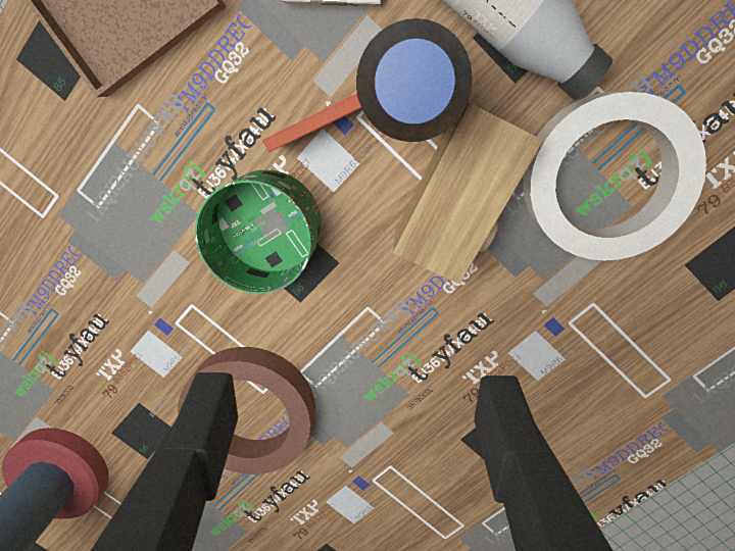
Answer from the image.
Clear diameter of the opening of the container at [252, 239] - 3.0 inches
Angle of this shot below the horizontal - 69 deg
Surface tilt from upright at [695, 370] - 90 deg
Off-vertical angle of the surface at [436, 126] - 24 deg
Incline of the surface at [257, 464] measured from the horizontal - 0 deg
